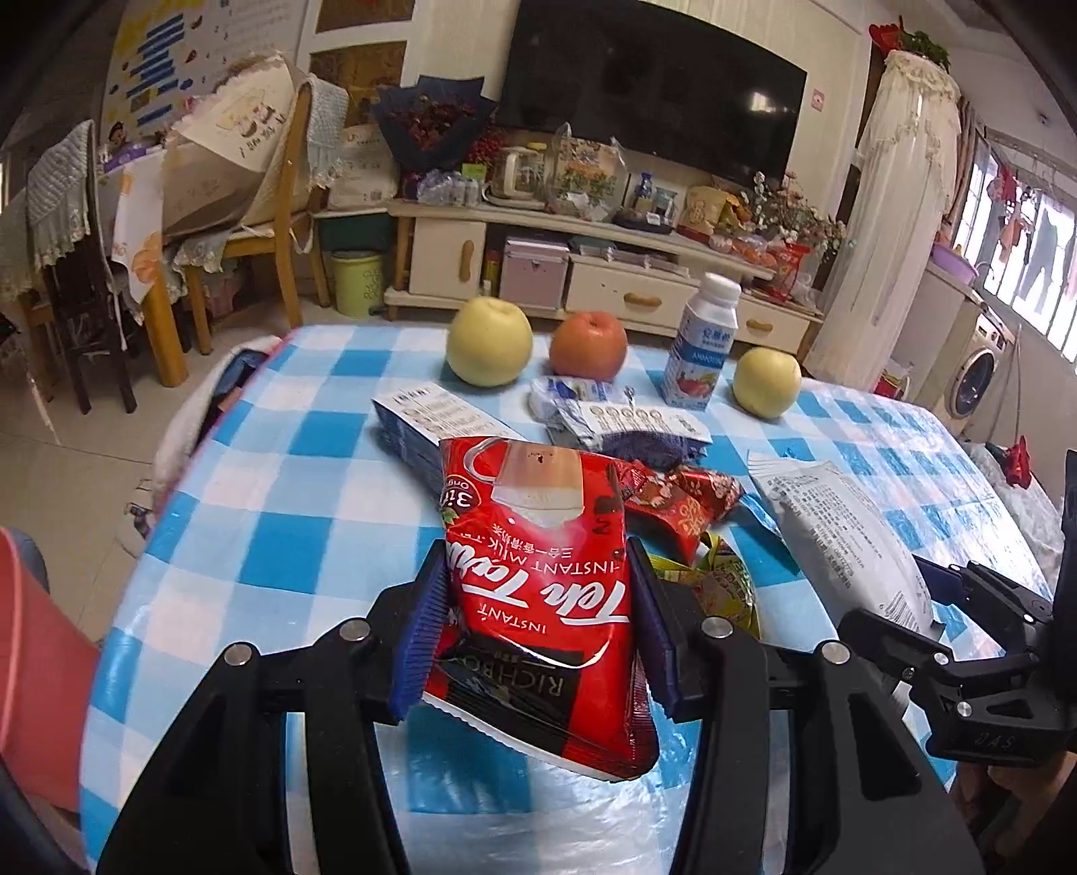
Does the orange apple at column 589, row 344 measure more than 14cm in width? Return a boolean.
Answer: False
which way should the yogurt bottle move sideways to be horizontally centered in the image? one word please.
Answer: Left
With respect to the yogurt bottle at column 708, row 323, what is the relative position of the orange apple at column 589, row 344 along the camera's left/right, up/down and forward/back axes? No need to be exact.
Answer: 11cm left, then 2cm down, then 2cm forward
